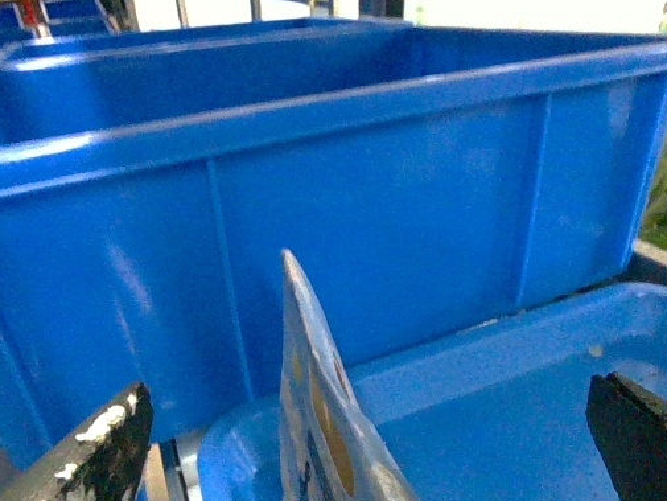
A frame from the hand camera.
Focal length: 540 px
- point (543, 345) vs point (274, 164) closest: point (274, 164)
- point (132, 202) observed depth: 0.221 metres
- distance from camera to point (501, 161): 0.303 metres
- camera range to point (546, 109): 0.299 metres
